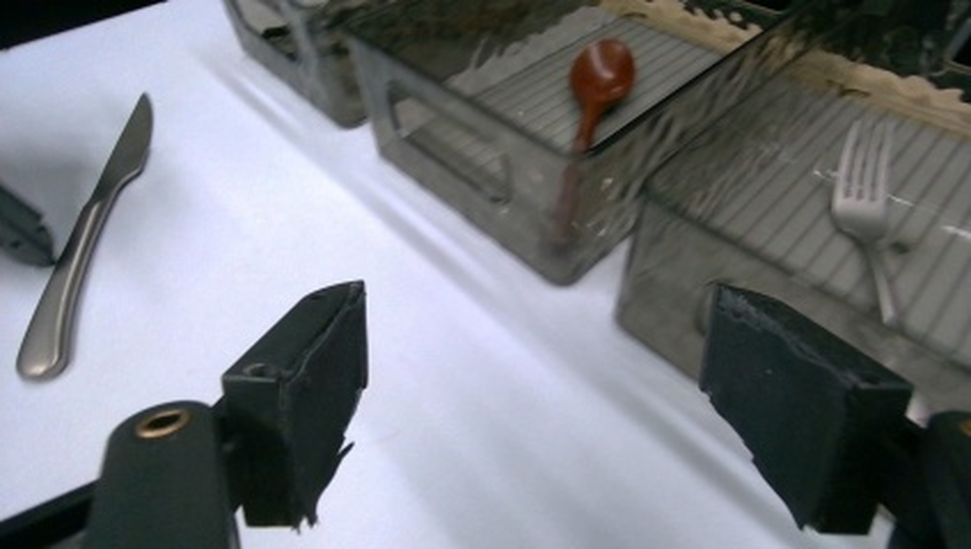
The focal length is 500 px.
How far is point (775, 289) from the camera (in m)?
0.142
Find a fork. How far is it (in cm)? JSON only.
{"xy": [864, 200], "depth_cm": 25.4}
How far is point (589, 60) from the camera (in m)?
0.317
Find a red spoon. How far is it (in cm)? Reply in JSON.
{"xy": [596, 76], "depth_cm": 31.0}
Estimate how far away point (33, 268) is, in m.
0.256
